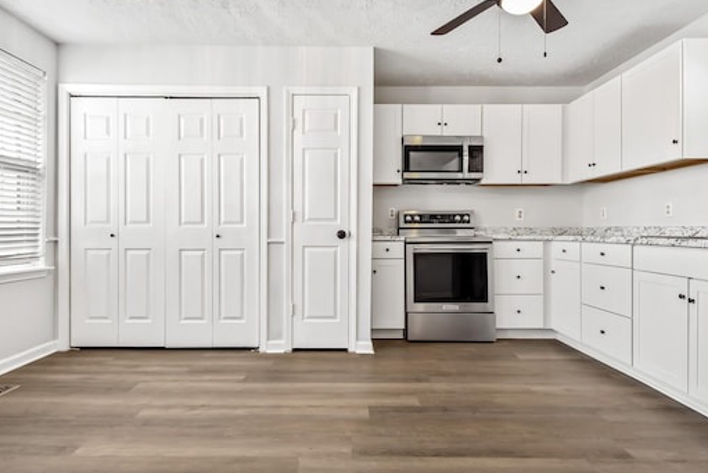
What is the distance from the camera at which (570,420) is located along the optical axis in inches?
86.9

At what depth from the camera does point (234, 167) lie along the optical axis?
3437 mm

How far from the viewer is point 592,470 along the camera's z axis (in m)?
1.75

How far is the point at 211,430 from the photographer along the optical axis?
2.07 metres

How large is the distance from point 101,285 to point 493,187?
147 inches

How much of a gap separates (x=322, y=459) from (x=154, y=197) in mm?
2522

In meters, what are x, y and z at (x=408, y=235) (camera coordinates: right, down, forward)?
(0.53, -0.01, 4.20)

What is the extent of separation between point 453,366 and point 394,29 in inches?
97.6

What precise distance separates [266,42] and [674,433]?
3551mm

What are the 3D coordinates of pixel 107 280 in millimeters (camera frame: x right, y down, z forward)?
(-2004, 360, 3424)

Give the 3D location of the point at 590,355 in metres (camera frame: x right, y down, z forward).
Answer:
(1.84, 0.93, 3.37)

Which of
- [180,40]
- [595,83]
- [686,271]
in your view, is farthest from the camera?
[595,83]

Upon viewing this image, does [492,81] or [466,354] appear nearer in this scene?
[466,354]

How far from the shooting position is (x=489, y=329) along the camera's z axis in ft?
12.5

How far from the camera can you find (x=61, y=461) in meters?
1.77

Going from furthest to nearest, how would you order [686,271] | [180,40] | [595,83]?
1. [595,83]
2. [180,40]
3. [686,271]

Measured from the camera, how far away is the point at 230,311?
347 cm

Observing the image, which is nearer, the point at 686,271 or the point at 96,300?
the point at 686,271

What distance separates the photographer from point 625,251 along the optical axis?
287 cm

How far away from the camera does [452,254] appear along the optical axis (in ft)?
12.6

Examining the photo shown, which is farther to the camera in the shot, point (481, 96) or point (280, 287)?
point (481, 96)

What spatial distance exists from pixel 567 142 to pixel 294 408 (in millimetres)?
3444

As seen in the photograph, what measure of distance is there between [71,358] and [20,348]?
333 mm
